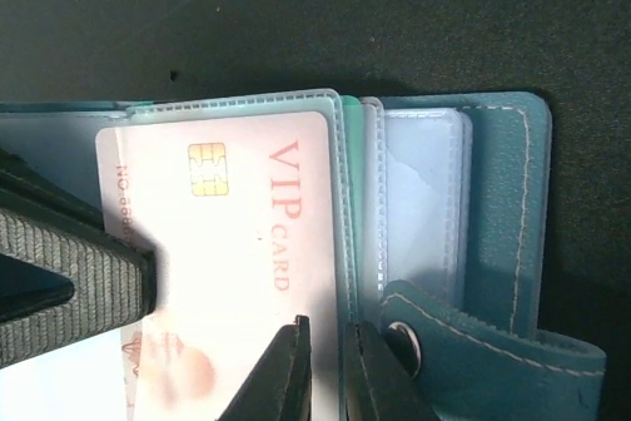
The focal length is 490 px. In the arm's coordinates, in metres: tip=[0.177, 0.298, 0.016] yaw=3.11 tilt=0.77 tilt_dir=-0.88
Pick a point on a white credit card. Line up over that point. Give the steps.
White credit card: at (233, 254)
Where the gripper would land: (328, 350)
Error right in the image ≈ -0.020 m
Error up in the image ≈ 0.018 m
Image right, in the arm's axes = (cos(yaw), sin(yaw)) = (cos(3.11), sin(3.11)) = (-1.000, 0.032)
Image up, in the arm's axes = (-sin(yaw), cos(yaw)) = (-0.032, -1.000)
Move = error right × image right + error up × image up = -0.020 × (-1.000, 0.032) + 0.018 × (-0.032, -1.000) = (0.019, -0.019) m
Target = tip + move = (0.177, 0.298) + (0.019, -0.019) = (0.196, 0.279) m
Distance to move = √(0.019² + (-0.019)²) = 0.027 m
Lined up already (within 0.02 m)? 0.027 ≥ 0.02, so no
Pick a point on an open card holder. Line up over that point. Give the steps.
Open card holder: at (501, 203)
Where the gripper would land: (328, 350)
Error right in the image ≈ 0.032 m
Error up in the image ≈ 0.028 m
Image right, in the arm's axes = (cos(yaw), sin(yaw)) = (cos(3.11), sin(3.11)) = (-1.000, 0.032)
Image up, in the arm's axes = (-sin(yaw), cos(yaw)) = (-0.032, -1.000)
Move = error right × image right + error up × image up = 0.032 × (-1.000, 0.032) + 0.028 × (-0.032, -1.000) = (-0.033, -0.027) m
Target = tip + move = (0.177, 0.298) + (-0.033, -0.027) = (0.144, 0.271) m
Distance to move = √((-0.033)² + (-0.027)²) = 0.043 m
Lined up already (within 0.02 m)? 0.043 ≥ 0.02, so no
